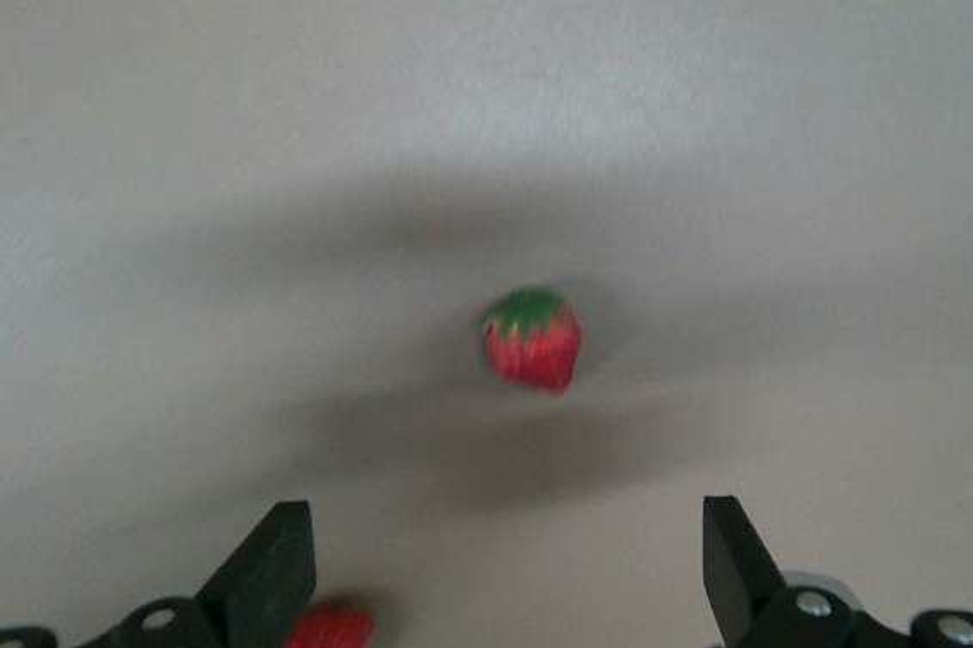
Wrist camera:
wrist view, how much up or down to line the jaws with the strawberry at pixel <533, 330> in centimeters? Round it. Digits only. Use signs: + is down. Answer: -3
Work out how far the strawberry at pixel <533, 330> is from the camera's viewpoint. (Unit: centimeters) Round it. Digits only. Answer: 23
